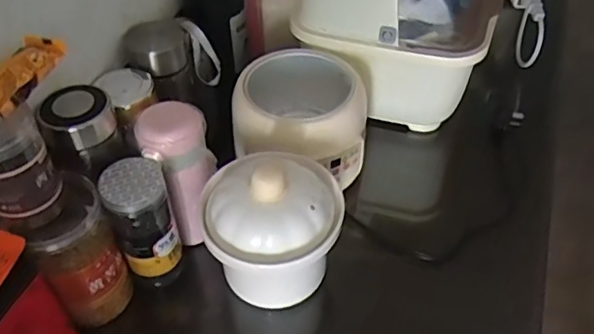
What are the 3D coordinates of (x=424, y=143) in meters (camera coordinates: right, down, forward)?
(0.183, -0.034, 0.799)

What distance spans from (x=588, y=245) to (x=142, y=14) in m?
1.410

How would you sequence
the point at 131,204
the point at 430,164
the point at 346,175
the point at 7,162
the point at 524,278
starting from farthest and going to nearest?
the point at 430,164 → the point at 346,175 → the point at 524,278 → the point at 131,204 → the point at 7,162

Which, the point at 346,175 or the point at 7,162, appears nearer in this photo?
the point at 7,162

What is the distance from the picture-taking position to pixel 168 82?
64.1 cm

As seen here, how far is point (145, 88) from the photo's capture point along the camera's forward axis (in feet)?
1.939

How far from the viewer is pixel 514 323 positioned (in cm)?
58.4

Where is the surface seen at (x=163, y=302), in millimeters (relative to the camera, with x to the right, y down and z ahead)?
(-160, 162, 664)

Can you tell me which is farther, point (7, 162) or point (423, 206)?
point (423, 206)

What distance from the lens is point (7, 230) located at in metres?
0.476

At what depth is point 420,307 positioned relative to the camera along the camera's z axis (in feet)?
2.003

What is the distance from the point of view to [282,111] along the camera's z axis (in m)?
0.773

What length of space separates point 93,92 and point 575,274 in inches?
55.57

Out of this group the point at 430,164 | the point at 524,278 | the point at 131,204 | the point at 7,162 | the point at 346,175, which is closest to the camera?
the point at 7,162

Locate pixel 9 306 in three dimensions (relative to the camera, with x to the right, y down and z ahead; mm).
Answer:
(-243, 118, 470)

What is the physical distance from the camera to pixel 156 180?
1.718ft

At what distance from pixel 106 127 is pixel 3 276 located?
15.8 centimetres

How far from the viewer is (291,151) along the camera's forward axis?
61.7 centimetres

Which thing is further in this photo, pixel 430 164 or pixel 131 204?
pixel 430 164

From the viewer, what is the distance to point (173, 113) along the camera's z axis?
553mm

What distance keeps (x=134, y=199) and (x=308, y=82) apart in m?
0.305

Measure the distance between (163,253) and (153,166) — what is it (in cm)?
9.6

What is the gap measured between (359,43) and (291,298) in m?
0.314
